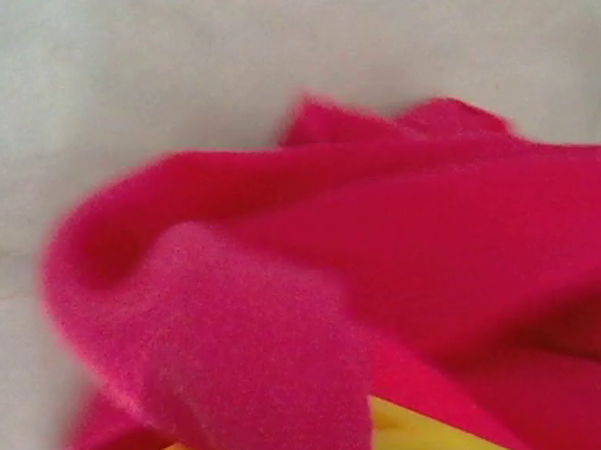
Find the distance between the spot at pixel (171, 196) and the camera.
approximately 219 millimeters
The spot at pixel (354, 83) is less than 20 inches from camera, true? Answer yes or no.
yes
